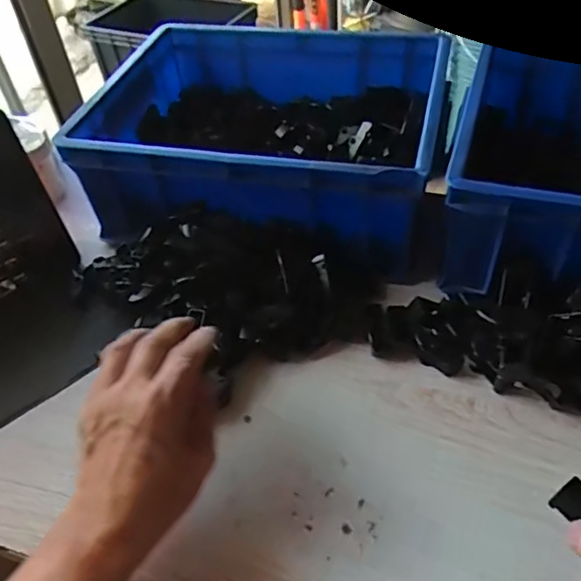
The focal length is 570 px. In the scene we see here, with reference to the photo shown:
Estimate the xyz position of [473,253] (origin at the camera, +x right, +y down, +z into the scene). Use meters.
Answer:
(0.163, -0.033, 0.505)

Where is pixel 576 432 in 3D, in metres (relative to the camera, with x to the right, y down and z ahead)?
(0.211, 0.105, 0.421)

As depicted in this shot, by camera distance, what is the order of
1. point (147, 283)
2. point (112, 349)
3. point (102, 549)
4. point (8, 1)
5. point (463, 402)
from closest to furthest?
point (102, 549) → point (112, 349) → point (463, 402) → point (147, 283) → point (8, 1)

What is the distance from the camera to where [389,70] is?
628mm

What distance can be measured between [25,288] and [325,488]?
351 mm

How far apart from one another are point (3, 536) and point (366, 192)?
37.9 centimetres

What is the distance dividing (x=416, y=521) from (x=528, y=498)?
0.261 feet

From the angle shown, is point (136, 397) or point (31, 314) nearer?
point (136, 397)

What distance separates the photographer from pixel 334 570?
36.9cm

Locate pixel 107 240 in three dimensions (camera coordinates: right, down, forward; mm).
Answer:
(-198, -54, 613)

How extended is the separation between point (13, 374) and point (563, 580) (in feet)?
1.523

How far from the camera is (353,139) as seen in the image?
62.3 cm

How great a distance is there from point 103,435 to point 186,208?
0.238 meters

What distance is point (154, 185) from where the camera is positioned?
1.703ft

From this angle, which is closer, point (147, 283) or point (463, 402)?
point (463, 402)

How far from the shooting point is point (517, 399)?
44.3 cm

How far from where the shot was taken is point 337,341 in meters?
0.491

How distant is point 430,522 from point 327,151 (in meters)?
0.393

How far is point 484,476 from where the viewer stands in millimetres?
405

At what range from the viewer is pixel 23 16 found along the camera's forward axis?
3.092 feet

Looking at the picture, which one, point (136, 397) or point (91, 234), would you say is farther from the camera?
point (91, 234)

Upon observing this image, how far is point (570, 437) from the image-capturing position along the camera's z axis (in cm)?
41.9

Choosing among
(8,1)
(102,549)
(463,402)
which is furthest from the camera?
(8,1)
